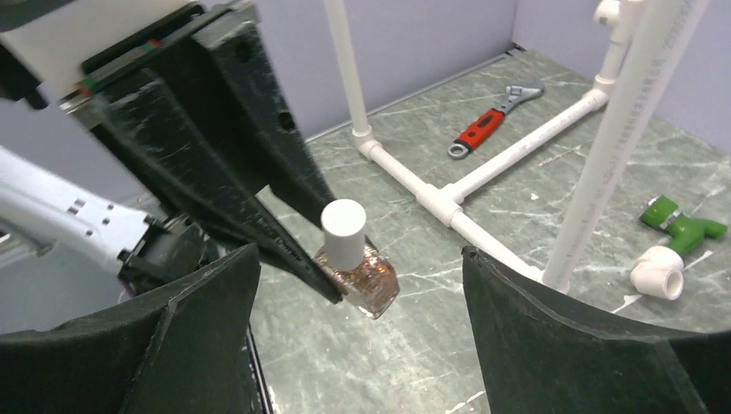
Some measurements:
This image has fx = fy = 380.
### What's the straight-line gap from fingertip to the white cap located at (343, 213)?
2.2 cm

